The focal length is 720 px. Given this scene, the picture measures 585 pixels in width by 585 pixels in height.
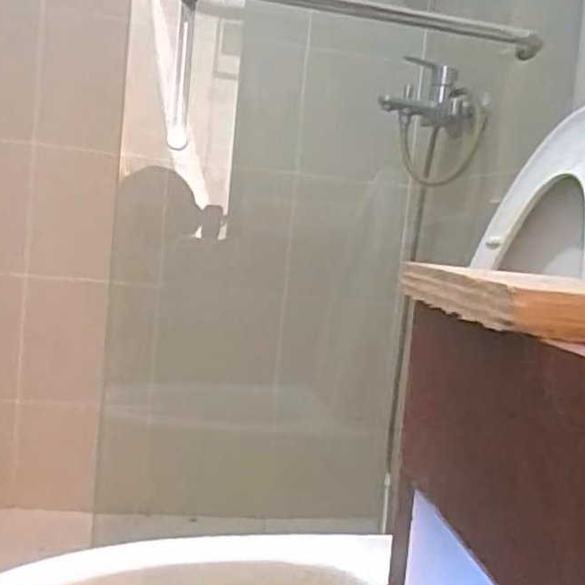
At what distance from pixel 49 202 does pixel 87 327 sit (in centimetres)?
30.0

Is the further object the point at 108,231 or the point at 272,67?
the point at 108,231

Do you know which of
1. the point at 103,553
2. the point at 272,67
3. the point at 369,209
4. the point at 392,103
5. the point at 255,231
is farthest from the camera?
the point at 255,231

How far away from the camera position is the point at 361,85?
1.423 meters

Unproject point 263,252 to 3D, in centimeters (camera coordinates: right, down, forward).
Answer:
(-7.5, -10.7, 191.6)

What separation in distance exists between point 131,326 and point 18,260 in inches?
11.58

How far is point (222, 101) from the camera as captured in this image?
1677 mm

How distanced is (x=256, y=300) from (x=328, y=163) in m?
0.505

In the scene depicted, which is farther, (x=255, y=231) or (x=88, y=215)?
(x=255, y=231)

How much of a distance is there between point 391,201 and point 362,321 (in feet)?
1.225

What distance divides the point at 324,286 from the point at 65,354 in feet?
2.150

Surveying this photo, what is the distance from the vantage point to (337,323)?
188.4cm

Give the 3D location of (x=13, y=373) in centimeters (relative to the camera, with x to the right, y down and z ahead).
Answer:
(-65.5, 19.2, 173.9)

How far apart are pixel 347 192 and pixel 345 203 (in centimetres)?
3.8

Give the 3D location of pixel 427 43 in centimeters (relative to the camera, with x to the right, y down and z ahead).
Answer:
(23.8, -43.9, 125.0)

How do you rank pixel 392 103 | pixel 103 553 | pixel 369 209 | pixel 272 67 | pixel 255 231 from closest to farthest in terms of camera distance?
pixel 103 553
pixel 392 103
pixel 272 67
pixel 369 209
pixel 255 231

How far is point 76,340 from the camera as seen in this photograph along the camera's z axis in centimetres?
172.4

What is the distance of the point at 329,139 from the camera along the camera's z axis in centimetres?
158.5

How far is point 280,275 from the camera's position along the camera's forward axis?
1938 mm

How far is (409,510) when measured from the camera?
0.278 m

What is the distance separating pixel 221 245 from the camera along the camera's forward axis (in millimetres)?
1943

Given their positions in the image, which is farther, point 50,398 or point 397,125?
point 50,398

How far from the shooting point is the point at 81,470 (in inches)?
68.94
